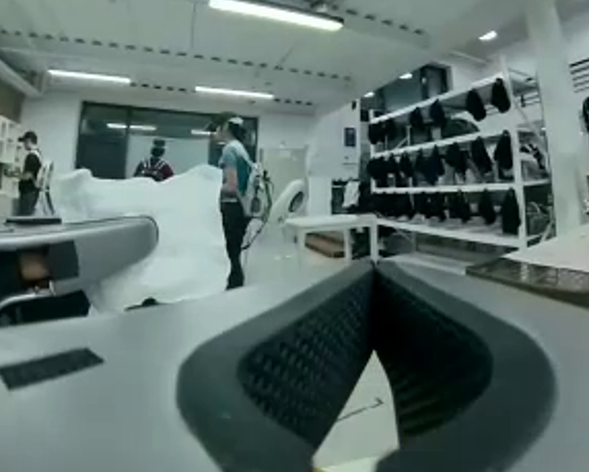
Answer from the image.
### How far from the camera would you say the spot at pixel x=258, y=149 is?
Estimated at 5407 millimeters.

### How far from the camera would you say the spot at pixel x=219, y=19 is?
Estimated at 2784 millimeters.

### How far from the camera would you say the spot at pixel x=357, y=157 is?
Estimated at 5485 millimeters.

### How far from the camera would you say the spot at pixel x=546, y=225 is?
Estimated at 1981 millimeters.

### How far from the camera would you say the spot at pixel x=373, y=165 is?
Estimated at 3378 millimeters.

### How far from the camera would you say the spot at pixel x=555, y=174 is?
Estimated at 1876 millimeters.

